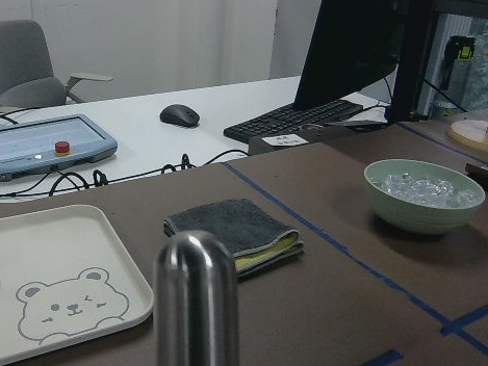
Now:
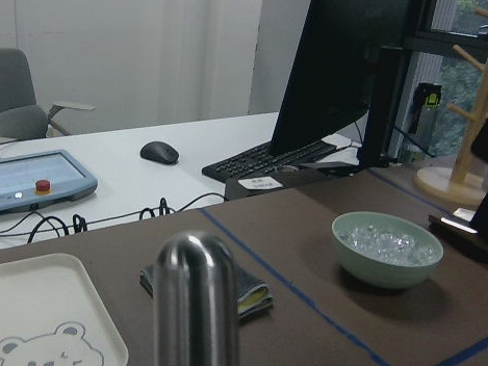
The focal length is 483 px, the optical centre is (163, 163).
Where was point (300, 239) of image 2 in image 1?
[329, 189]
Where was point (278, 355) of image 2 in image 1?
[311, 297]
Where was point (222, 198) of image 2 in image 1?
[245, 154]
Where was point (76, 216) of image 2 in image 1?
[97, 172]
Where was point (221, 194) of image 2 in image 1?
[244, 151]
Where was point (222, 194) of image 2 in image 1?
[245, 151]
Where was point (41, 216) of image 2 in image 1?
[60, 173]
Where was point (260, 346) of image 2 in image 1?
[292, 290]
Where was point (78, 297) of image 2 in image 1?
[101, 245]
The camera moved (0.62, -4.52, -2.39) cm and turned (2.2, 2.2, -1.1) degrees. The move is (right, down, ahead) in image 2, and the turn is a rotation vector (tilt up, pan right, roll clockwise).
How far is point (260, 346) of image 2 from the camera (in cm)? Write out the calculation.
In image 1: (292, 290)
Lens distortion: small
Corrected for the turn = (292, 290) rotated by (-2.2, -2.2, 1.1) degrees = (271, 311)
Disparity in y = 311 - 346 = -35 px
Pixels from centre = 311 - 163 = 148 px
Depth = (focal length · move down - pixels from centre · move ahead) / disparity = (483 · (-4.52) - 148 · (-2.39)) / (-35) = (-2183.16 - (-353.72)) / (-35) = -1829.44 / (-35) = 52.3 cm
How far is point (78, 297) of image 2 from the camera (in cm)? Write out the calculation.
In image 1: (101, 245)
Lens distortion: small
Corrected for the turn = (101, 245) rotated by (-2.2, -2.2, 1.1) degrees = (80, 263)
Disparity in y = 263 - 297 = -34 px
Pixels from centre = 263 - 163 = 100 px
Depth = (focal length · move down - pixels from centre · move ahead) / disparity = (483 · (-4.52) - 100 · (-2.39)) / (-34) = (-2183.16 - (-239)) / (-34) = -1944.16 / (-34) = 57.2 cm
